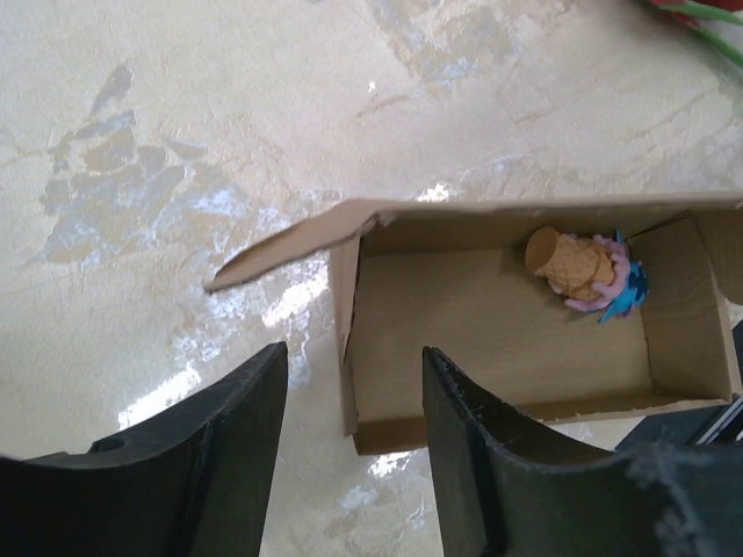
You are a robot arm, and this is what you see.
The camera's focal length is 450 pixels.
Operator: Relative to the small toy ice-cream cone at (574,263), does the gripper go away from or toward it when sliding slightly left in the camera's view?
A: away from
B: toward
Robot: A
Operator: Would a gripper entering from the right border of the photo reach the small toy ice-cream cone at (574,263) sooner than one entering from the left border?
A: yes
B: no
Robot: A
